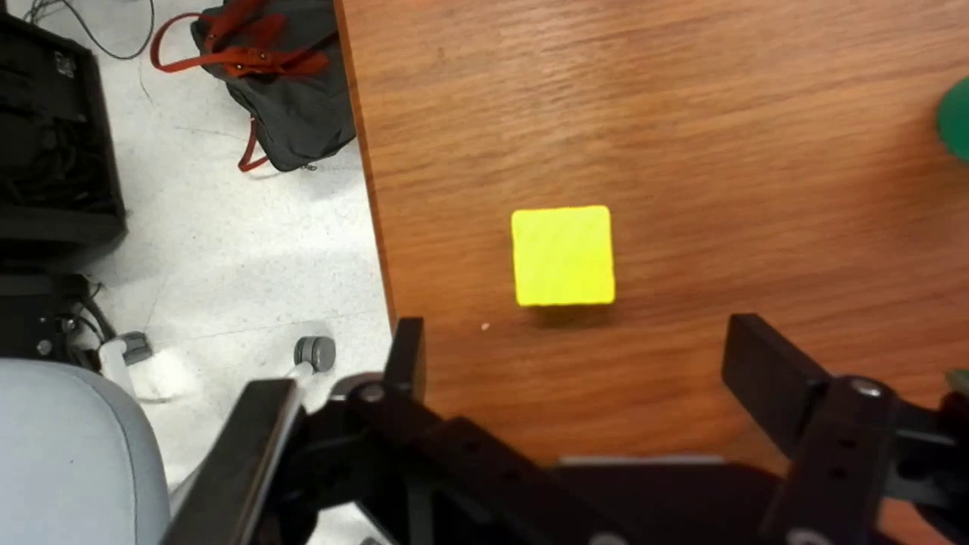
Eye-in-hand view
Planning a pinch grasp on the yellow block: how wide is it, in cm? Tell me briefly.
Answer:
Probably around 3.0 centimeters.
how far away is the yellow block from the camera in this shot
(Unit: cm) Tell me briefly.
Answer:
Maybe 17.2 centimeters.
